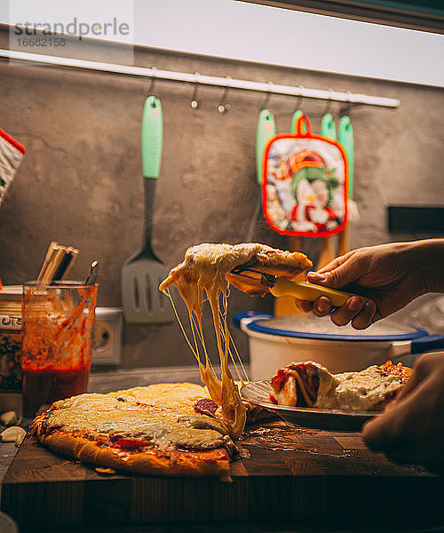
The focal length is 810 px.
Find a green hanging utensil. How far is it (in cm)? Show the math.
Pixel: (146, 258)
Edges: (144, 322), (153, 96)
Apparent size = sqrt((153 - 144)^2 + (322 - 96)^2) = 226 px
Actual size: about 36.3 cm
Depth = focal length * actual size / apparent size = 810 * 36.3 / 226 = 130.1 cm
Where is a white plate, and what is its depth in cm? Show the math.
Pixel: (305, 413)
Edges: (241, 392), (361, 425)
Apparent size = sqrt((361 - 241)^2 + (425 - 392)^2) = 124 px
Actual size: about 13.6 cm
Depth = focal length * actual size / apparent size = 810 * 13.6 / 124 = 88.8 cm
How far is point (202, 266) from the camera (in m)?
0.928
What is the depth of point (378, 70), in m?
1.465
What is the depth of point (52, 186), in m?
1.306
